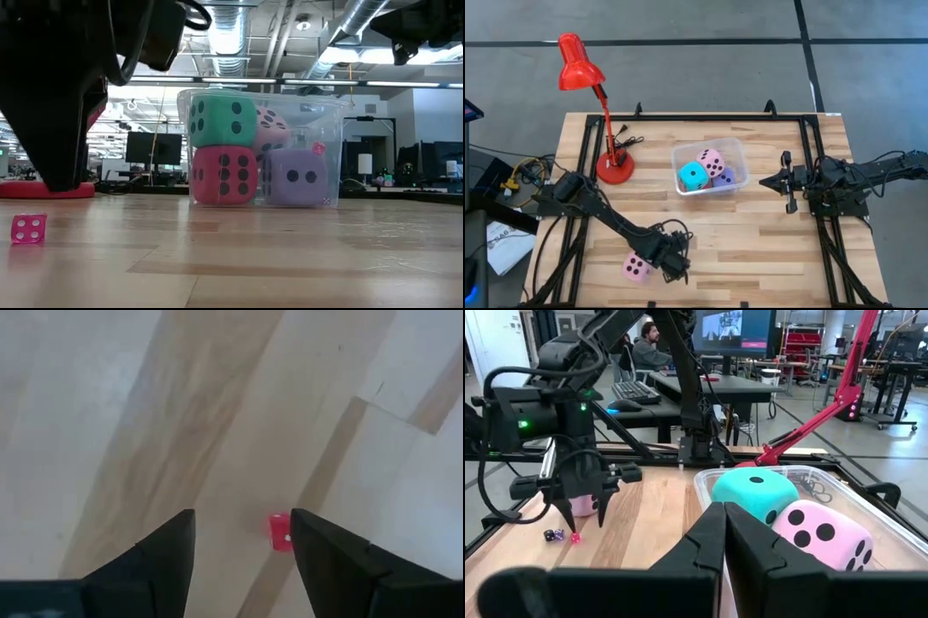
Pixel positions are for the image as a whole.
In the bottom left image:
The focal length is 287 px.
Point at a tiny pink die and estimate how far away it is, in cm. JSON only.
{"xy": [279, 531], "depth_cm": 13.6}
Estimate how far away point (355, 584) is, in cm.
6.5
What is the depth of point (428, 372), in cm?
12.5
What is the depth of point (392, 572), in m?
0.06
